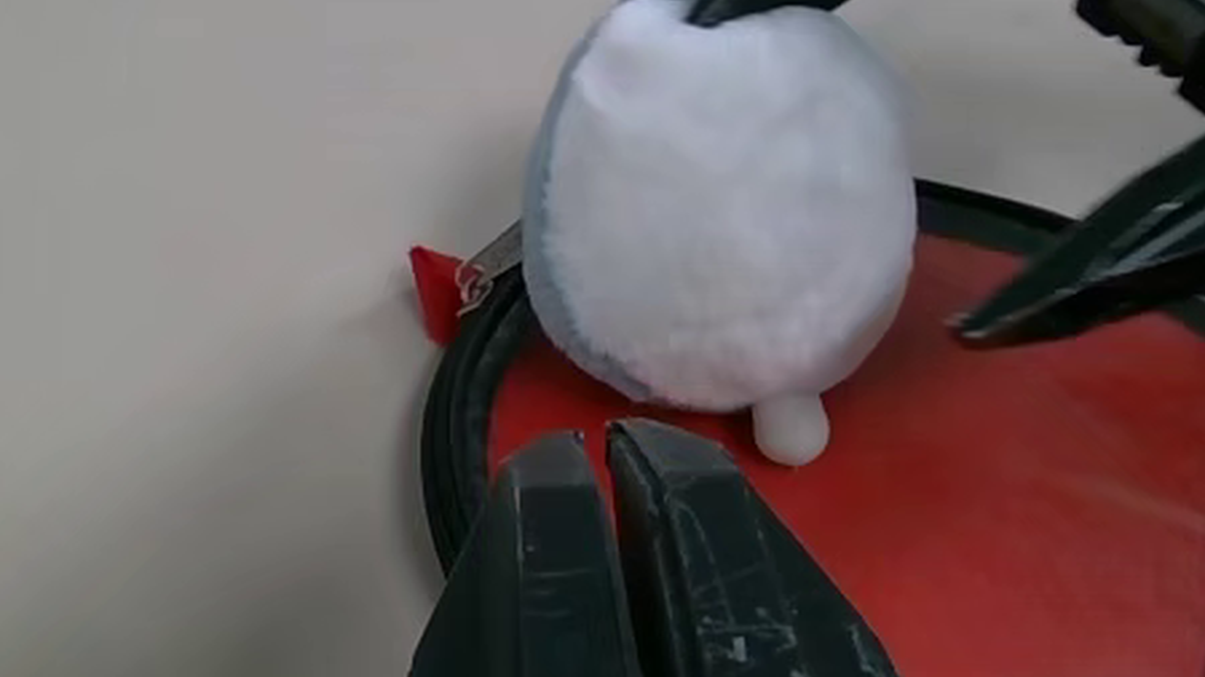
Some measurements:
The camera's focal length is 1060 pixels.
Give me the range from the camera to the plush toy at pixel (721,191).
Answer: About 17.8 cm from the camera.
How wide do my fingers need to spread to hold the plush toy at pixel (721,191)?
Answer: About 7.0 cm.
